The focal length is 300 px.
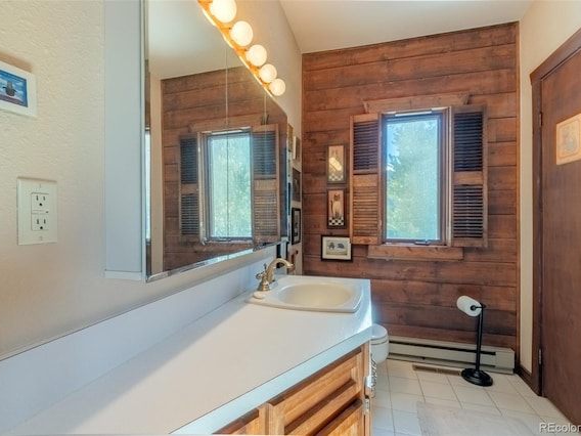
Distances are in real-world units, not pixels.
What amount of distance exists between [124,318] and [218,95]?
2.83ft

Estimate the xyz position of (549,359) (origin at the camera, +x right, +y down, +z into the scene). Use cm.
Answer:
(157, 86, 187)

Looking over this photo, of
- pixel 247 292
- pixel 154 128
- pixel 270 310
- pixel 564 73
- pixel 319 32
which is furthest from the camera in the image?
pixel 319 32

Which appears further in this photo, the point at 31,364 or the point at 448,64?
the point at 448,64

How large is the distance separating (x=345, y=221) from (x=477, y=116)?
1230mm

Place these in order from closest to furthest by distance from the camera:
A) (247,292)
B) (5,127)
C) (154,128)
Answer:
1. (5,127)
2. (154,128)
3. (247,292)

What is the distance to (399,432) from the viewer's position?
1.59m

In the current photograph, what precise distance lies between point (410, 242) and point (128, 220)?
2.20m

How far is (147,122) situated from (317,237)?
2.02 meters

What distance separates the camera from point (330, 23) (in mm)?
2218

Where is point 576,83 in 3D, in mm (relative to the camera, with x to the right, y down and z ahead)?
(1500, -707, 1623)

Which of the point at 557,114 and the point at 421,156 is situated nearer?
the point at 557,114

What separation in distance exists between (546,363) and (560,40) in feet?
6.31

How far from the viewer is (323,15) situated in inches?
84.5

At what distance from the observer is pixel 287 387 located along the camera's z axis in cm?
68

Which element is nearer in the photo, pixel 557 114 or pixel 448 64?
pixel 557 114

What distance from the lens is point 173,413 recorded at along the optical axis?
0.52 meters

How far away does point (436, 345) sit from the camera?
2.32m

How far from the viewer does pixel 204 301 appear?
3.42 ft

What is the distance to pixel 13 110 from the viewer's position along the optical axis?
487 mm

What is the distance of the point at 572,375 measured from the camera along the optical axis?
5.47 feet

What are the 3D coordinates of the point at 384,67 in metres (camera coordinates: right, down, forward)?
(0.76, -1.23, 2.45)

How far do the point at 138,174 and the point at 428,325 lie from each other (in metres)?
2.42
